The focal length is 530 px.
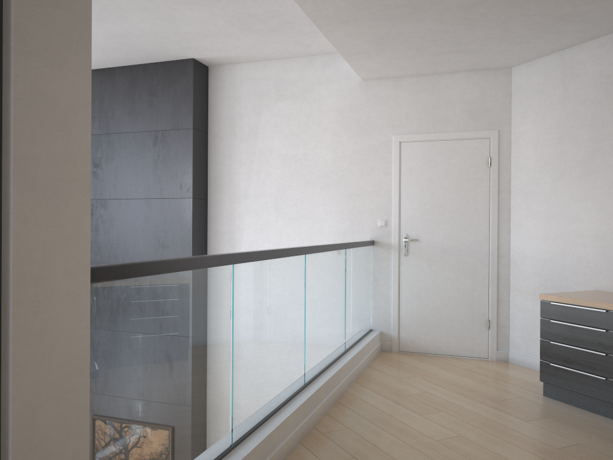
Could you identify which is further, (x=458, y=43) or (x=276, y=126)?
(x=276, y=126)

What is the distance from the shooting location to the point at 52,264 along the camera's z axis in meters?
1.32

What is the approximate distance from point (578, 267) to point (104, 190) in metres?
4.83

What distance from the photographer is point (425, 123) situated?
5125 mm

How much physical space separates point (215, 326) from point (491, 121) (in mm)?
3667

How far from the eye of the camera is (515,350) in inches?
190

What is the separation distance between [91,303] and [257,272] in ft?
3.87

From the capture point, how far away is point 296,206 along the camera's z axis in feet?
18.2

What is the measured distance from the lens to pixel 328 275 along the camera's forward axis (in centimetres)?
389

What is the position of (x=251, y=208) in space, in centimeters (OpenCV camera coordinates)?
(-59, -24, 573)

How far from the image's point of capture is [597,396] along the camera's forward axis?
3.45m

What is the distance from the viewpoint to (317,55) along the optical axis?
18.0 ft

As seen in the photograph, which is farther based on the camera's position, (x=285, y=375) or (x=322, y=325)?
(x=322, y=325)

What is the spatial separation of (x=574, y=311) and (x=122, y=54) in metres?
4.80

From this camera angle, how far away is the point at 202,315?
218 cm

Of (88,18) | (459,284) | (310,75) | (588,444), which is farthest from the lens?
(310,75)

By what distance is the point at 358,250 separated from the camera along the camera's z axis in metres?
4.75

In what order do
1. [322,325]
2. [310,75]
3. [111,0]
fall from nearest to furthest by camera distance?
[322,325], [111,0], [310,75]

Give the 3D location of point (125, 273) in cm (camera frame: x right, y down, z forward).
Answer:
(-57, 14, 168)

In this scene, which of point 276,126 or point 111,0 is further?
point 276,126

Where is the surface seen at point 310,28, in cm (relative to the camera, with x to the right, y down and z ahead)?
(3, -180, 474)

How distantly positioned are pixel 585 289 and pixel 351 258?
6.11 ft

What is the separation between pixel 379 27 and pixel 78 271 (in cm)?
320
